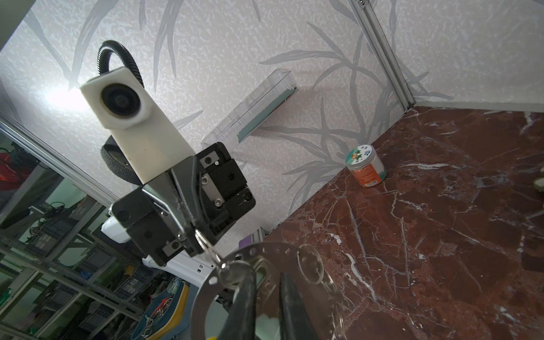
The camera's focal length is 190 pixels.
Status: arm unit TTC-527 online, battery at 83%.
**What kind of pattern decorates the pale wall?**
Grey leaves or plants

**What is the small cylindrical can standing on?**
A reddish-brown marbled surface

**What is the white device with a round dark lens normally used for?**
Capturing images

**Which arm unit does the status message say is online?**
TTC-527

